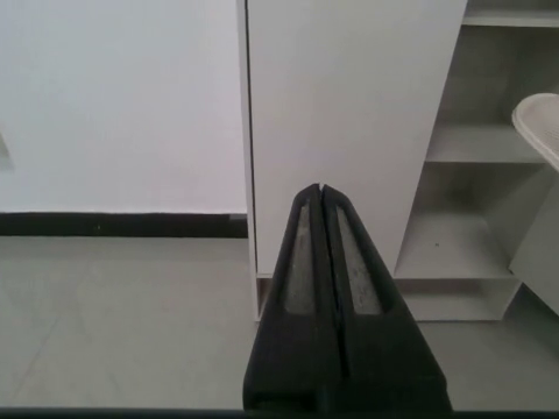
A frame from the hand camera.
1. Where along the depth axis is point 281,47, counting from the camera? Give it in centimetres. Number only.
35.2
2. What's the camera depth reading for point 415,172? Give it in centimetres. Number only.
43.6
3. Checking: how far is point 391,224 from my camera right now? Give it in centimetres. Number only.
48.1
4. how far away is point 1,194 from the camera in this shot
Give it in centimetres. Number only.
69.1
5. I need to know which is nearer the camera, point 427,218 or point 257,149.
point 257,149
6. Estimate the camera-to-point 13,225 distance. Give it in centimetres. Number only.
71.7
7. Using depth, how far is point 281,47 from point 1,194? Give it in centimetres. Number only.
62.3
